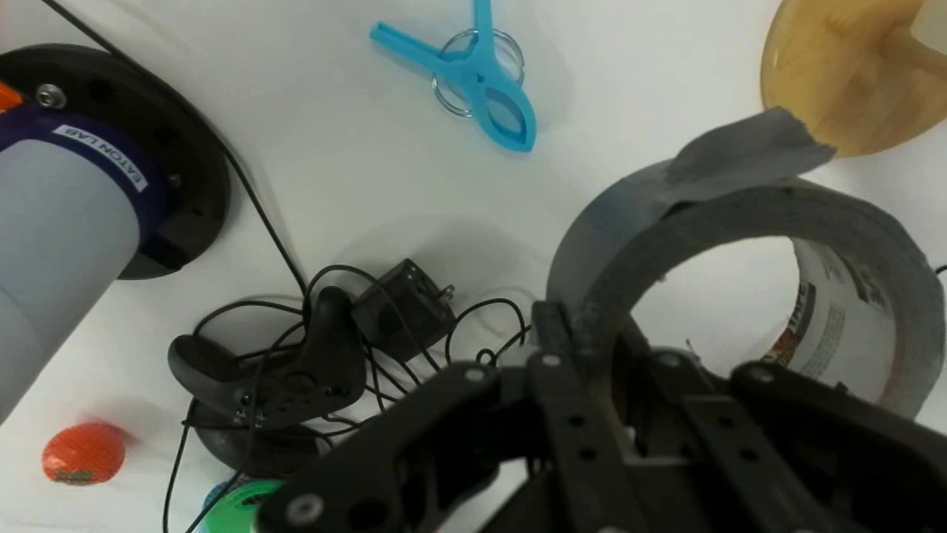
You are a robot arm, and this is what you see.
Does the boxy black plug measure less than 3 cm from side to side?
A. No B. Yes
A. No

Report the depth value at the black game controller.
A. 22.2 cm B. 42.3 cm C. 11.6 cm D. 80.7 cm
B. 42.3 cm

Which sits in front relative to the camera, the boxy black plug or the bright-blue plastic clamp?
A. the bright-blue plastic clamp B. the boxy black plug
A. the bright-blue plastic clamp

